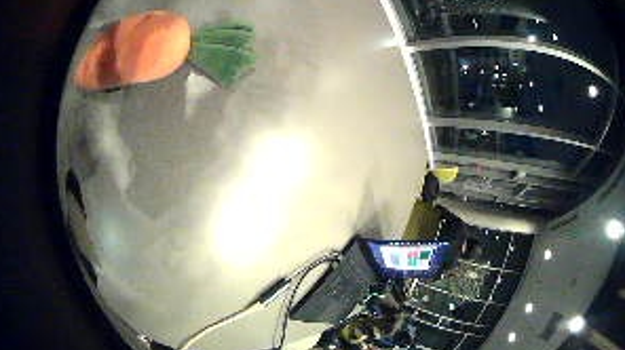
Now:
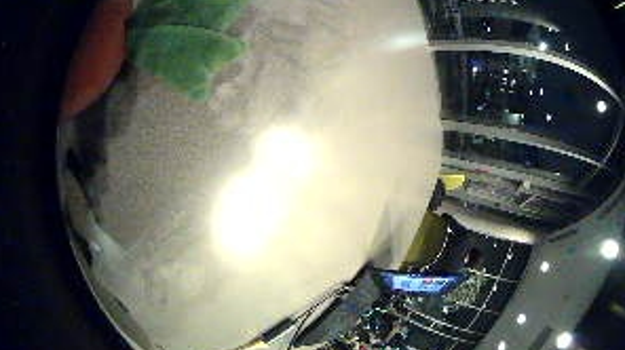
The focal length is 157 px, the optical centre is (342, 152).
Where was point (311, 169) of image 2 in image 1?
[299, 137]
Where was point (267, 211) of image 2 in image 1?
[268, 163]
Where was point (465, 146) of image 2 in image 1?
[457, 141]
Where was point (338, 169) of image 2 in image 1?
[320, 140]
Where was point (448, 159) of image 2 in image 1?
[441, 154]
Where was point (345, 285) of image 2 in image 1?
[334, 252]
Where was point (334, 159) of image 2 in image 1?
[316, 132]
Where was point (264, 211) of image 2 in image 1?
[267, 163]
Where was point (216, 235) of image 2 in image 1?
[232, 176]
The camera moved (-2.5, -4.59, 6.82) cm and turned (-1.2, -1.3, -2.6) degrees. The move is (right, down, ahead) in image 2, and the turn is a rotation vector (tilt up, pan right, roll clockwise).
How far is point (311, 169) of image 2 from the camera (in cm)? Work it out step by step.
Match in image 1: (299, 137)
Lens distortion: small
Without the rotation = (299, 137) rotated by (1.2, 1.3, 2.6) degrees = (304, 132)
Disparity in y = 132 − 169 = -37 px
Pixels from centre = 132 − 152 = -20 px
Depth = (focal length × move down − pixels from centre × move ahead) / disparity = (157 × (-4.59) − (-20) × 6.82) / (-37) = (-720.63 − (-136.4)) / (-37) = -584.23 / (-37) = 15.8 cm
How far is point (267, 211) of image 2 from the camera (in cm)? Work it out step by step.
Match in image 1: (268, 163)
Lens distortion: too large to triangulate
Depth ≈ 12.5 cm
